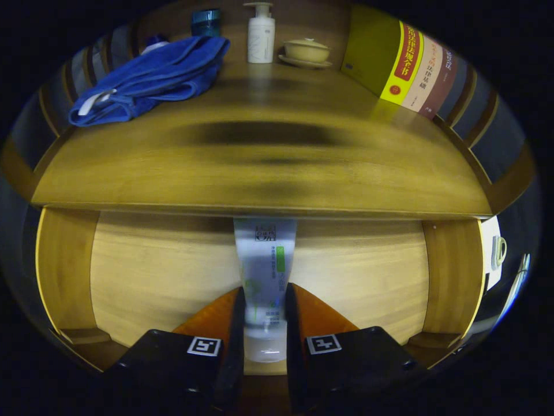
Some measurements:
The camera sees the drawer near x=151, y=271 at a depth of 0.173 meters.
The segment joining the drawer near x=151, y=271 and pixel x=406, y=195 has a length of 0.257 meters.
In this photo, of pixel x=148, y=258 and pixel x=406, y=195, the more distant one is pixel x=148, y=258.
